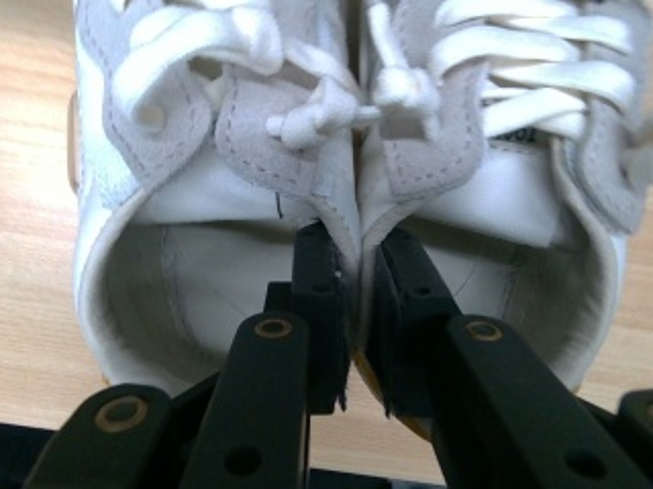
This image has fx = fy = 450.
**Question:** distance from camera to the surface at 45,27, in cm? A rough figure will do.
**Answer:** 14 centimetres

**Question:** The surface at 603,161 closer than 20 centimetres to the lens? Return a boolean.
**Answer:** True

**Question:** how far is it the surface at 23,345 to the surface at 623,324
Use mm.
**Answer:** 249 millimetres

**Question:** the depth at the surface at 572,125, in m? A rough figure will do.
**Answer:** 0.08 metres

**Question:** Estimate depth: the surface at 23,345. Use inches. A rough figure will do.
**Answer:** 7 inches

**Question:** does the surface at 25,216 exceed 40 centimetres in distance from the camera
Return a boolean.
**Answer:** False

